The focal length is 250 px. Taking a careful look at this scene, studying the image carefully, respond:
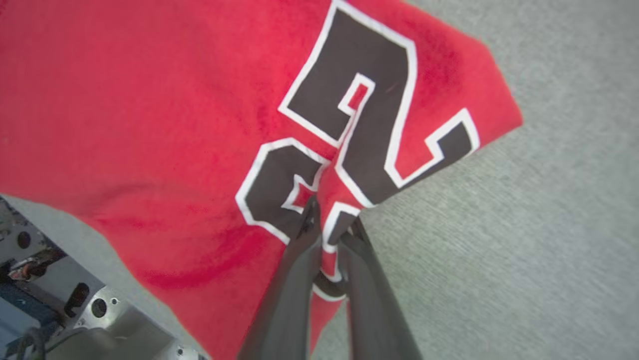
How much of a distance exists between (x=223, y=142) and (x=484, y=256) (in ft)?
0.426

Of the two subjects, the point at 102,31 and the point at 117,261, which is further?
the point at 117,261

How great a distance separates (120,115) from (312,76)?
91 mm

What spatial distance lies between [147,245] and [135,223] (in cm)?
1.2

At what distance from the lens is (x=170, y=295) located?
0.373ft

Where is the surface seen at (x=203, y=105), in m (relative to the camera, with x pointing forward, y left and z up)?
(0.108, 0.051, 0.032)

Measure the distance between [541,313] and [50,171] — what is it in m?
0.249

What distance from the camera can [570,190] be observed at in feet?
0.356

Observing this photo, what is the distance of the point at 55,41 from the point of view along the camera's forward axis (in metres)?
0.114

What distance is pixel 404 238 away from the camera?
114 millimetres

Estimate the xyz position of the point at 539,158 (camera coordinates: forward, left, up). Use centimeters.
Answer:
(10.8, -10.1, 0.9)

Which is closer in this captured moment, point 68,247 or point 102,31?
point 102,31

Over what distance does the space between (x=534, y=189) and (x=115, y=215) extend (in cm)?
19.5

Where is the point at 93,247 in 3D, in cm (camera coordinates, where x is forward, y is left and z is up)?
(14.2, 13.5, -4.1)

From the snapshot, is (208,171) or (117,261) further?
(117,261)

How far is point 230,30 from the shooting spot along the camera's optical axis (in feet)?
0.342

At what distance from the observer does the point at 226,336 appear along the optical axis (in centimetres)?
11.5

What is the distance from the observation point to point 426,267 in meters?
0.115

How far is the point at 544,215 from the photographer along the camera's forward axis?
11.0 centimetres

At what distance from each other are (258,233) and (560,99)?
0.150 metres

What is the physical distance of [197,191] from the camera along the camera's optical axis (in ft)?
0.355
